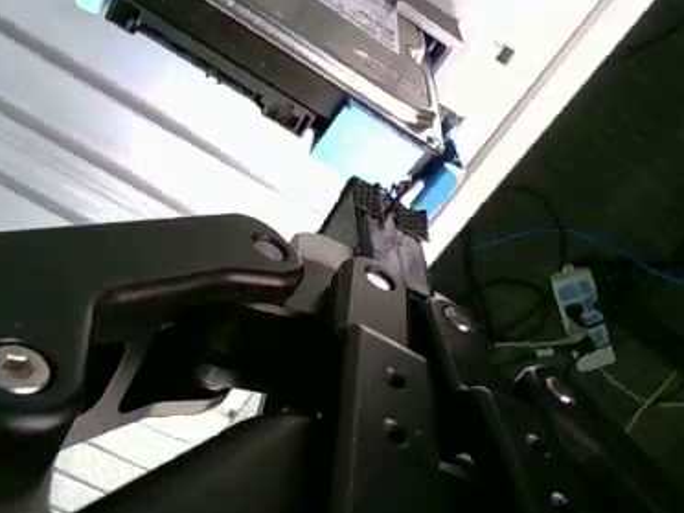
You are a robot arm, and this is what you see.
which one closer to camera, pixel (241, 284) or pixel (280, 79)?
pixel (241, 284)
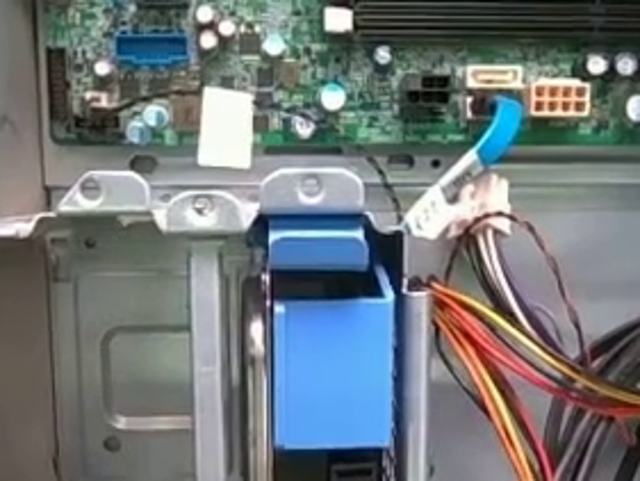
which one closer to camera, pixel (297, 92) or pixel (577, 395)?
pixel (577, 395)
